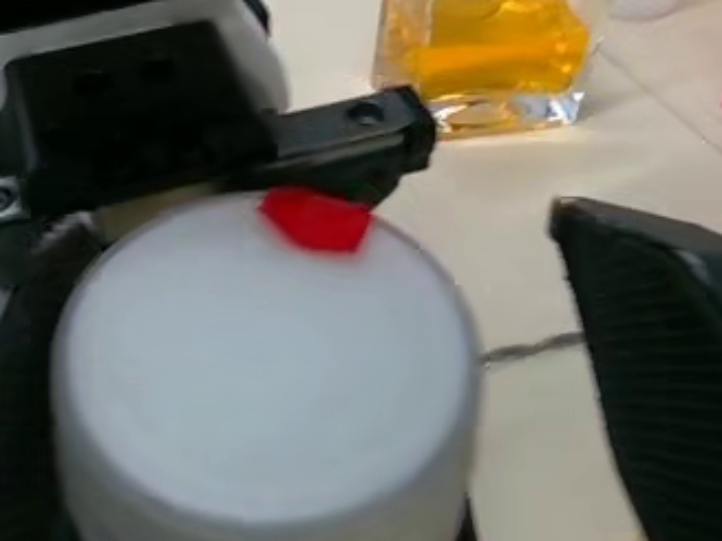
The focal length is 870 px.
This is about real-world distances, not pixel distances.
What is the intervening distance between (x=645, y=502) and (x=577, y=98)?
0.369m

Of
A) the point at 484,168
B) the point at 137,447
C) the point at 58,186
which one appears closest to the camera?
the point at 137,447

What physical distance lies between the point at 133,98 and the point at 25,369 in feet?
0.186

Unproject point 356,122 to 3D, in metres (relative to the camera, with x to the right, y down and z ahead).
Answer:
(-0.001, -0.023, 0.133)

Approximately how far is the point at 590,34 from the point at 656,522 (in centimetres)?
34.9

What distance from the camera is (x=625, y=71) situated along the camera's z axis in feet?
1.564

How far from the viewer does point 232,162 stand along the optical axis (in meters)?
0.122

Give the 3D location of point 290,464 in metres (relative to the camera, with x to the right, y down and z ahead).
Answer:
(-0.006, 0.016, 0.074)

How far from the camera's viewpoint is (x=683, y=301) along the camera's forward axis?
8.0cm

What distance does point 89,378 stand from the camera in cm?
7.5

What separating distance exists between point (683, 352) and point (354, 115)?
0.226 feet

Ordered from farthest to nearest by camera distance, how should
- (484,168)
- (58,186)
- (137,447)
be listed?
(484,168), (58,186), (137,447)

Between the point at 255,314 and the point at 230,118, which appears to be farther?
the point at 230,118

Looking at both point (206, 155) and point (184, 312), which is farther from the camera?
point (206, 155)

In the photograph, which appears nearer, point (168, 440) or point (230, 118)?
point (168, 440)

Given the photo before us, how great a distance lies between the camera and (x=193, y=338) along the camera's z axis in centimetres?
7.9

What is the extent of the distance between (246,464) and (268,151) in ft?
0.199

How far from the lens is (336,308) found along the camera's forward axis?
8.4 cm

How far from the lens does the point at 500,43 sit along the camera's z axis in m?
0.394

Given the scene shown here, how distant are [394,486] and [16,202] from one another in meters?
0.074

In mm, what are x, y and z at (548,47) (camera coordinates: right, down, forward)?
(84, -101, 400)

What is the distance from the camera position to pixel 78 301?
0.271 feet

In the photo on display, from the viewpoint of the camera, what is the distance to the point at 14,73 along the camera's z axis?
0.399 feet
